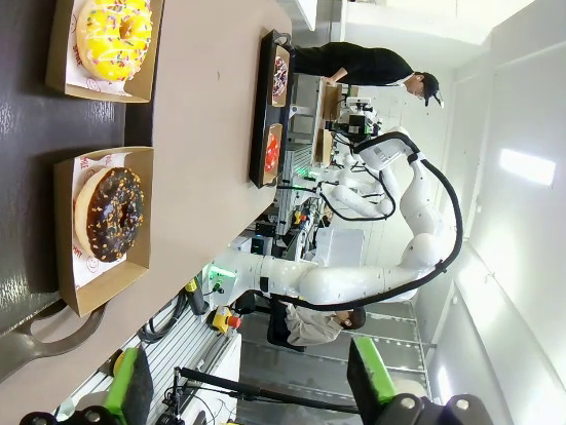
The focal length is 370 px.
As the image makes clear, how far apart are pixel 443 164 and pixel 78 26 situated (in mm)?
4678

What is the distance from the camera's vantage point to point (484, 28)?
10.660 feet

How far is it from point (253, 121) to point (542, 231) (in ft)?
7.884

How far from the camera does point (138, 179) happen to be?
35.7 centimetres

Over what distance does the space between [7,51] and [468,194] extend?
4.138 m

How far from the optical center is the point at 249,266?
3.636ft

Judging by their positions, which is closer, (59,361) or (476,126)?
(59,361)

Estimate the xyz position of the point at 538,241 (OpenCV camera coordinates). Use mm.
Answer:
(1875, 190, 2275)

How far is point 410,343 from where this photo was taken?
171.69 inches

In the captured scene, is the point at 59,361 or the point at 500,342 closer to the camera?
the point at 59,361

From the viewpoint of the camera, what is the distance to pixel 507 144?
2.920 m

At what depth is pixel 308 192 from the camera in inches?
107.65

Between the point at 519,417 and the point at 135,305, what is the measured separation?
2.660 metres

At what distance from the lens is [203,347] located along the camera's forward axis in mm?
1164

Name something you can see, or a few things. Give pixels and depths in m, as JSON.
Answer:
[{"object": "chocolate donut", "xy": [108, 213], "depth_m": 0.313}]

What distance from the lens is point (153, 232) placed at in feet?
1.584

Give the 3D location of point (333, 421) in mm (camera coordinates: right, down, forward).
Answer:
(508, 1981, 3149)

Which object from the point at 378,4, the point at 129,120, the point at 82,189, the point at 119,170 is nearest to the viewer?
the point at 82,189
